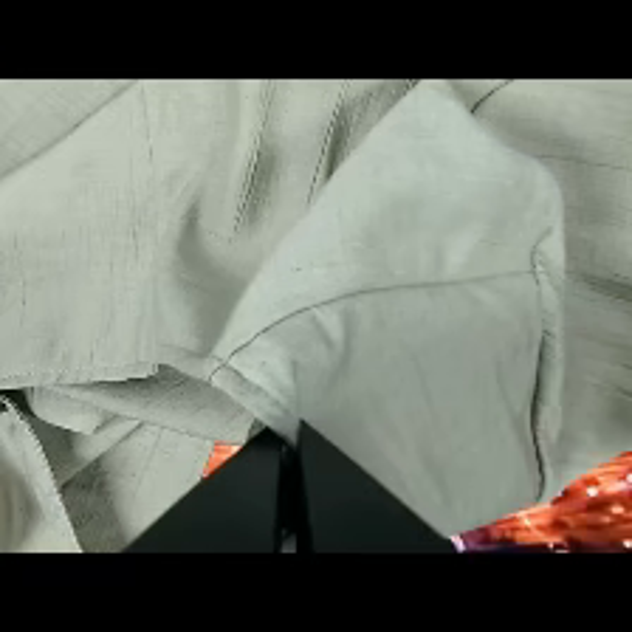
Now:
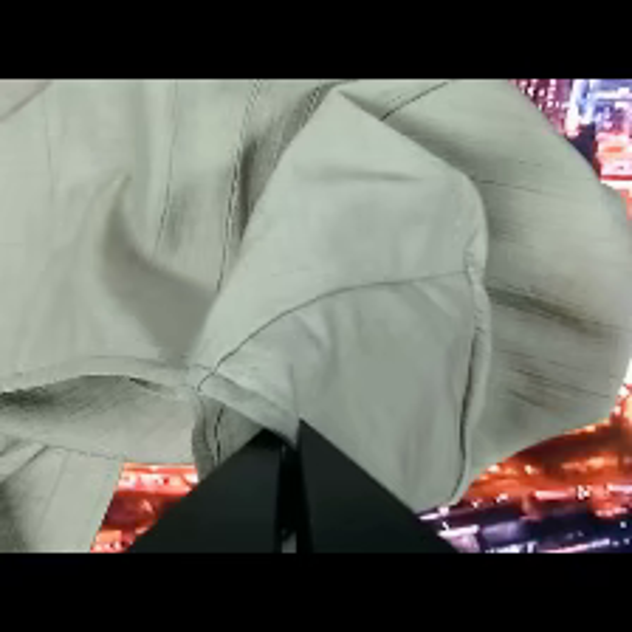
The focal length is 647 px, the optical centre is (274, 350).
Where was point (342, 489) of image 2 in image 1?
on the gripper
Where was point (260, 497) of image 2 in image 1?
on the gripper
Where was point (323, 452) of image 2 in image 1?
on the gripper
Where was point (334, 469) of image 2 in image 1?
on the gripper
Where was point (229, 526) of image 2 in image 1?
on the gripper
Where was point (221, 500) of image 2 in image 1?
on the gripper
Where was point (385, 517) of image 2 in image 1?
on the gripper
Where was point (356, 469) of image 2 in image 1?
on the gripper
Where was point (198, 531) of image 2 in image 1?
on the gripper
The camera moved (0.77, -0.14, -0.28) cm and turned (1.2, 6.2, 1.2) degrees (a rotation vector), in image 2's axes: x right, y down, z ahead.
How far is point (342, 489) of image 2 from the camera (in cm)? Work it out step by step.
Match in image 1: it moves with the camera, so can't triangulate
Depth by eye ~ 12.1 cm
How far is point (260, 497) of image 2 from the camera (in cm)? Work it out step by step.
Match in image 1: it moves with the camera, so can't triangulate
Depth by eye ~ 11.7 cm
